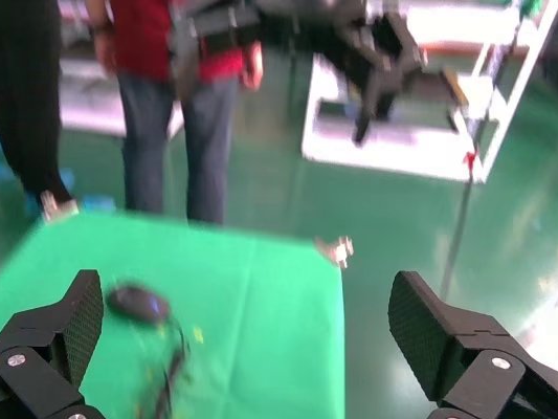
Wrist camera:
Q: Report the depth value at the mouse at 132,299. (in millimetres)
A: The mouse at 132,299 sits about 682mm away.
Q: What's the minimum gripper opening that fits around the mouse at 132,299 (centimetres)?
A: Just about 5.2cm.
